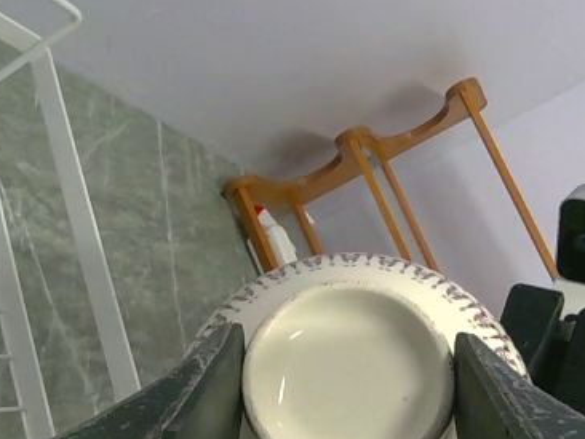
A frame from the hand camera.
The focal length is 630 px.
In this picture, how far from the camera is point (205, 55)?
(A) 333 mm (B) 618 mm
B

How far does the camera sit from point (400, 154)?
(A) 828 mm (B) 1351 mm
A

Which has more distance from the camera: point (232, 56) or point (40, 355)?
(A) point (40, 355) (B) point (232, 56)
B

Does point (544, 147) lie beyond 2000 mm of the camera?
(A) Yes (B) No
B

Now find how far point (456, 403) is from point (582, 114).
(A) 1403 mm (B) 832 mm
B

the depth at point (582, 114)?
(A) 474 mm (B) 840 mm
B

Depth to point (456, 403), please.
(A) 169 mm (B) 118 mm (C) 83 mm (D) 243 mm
B

